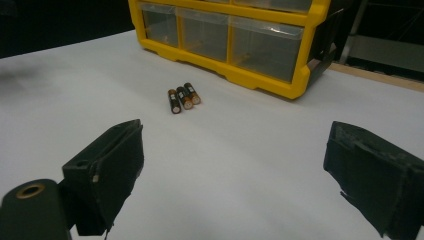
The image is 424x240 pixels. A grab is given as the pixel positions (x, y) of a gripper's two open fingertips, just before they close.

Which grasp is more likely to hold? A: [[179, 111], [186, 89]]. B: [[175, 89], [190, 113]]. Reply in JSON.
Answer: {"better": "B", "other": "too_narrow"}

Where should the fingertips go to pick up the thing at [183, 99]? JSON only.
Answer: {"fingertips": [[161, 103], [203, 96]]}

